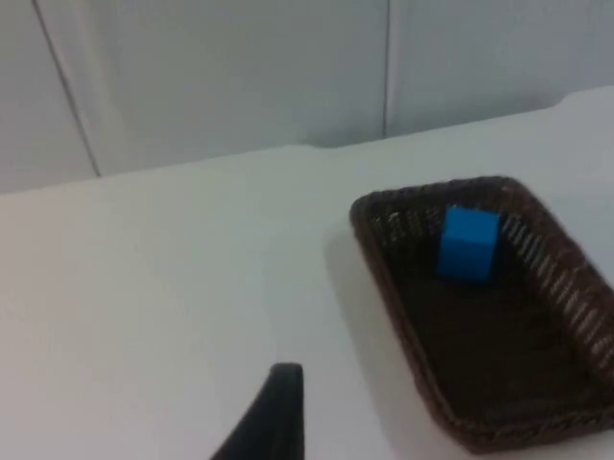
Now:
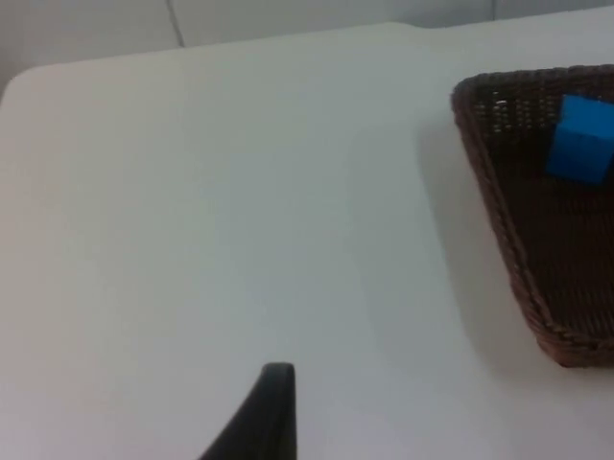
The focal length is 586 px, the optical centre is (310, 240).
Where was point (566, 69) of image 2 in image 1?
[446, 183]
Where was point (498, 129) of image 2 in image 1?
[394, 238]
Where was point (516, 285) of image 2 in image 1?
[420, 384]
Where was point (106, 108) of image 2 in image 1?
[23, 240]
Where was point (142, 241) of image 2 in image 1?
[62, 373]
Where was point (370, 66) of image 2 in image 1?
[278, 185]
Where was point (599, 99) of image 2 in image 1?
[476, 206]
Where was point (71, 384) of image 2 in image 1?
out of view
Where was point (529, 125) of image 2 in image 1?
[420, 232]
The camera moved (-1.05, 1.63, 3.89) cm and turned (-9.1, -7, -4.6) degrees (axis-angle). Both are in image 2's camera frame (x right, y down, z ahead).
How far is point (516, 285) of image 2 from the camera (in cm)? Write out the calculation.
Match in image 1: (420, 384)
Lens distortion: small
Corrected for the turn = (420, 384) rotated by (9.1, 7, 4.6) degrees = (484, 302)
Shift in x = 484 - 516 = -32 px
Pixels from centre = 484 - 310 = 174 px
Depth = (focal length * move right - pixels from centre * move ahead) / shift = (586 * (-1.05) - 174 * 3.89) / (-32) = (-615.3 - 676.86) / (-32) = -1292.16 / (-32) = 40.4 cm
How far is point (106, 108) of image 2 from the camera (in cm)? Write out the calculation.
Match in image 1: (23, 240)
Lens distortion: small
Corrected for the turn = (23, 240) rotated by (9.1, 7, 4.6) degrees = (108, 129)
Shift in y = 129 - 108 = 21 px
Pixels from centre = 129 - 240 = -111 px
Depth = (focal length * move down - pixels from centre * move ahead) / shift = (586 * 1.63 - (-111) * 3.89) / 21 = (955.18 - (-431.79)) / 21 = 1386.97 / 21 = 66.0 cm
